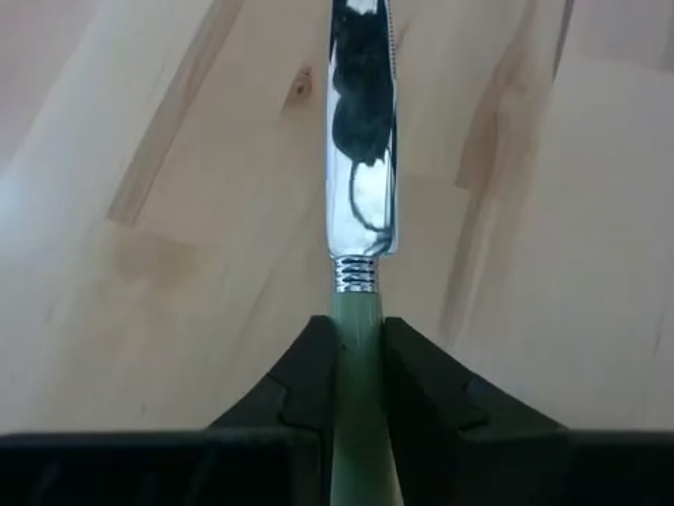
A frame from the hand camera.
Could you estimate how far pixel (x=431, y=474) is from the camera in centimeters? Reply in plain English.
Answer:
Roughly 7.0 cm.
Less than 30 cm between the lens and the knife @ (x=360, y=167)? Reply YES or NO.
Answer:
YES
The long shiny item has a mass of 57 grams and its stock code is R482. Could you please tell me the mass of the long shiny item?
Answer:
Its mass is 57 grams.
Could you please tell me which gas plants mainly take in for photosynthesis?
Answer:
Plants mainly take in carbon dioxide for photosynthesis.
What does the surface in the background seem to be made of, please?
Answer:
It looks like wood.
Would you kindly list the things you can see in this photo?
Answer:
I can see a knife with a green handle, black gripper fingers and a wooden surface.
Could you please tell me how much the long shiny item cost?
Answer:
Sorry, the photo can't show its price.
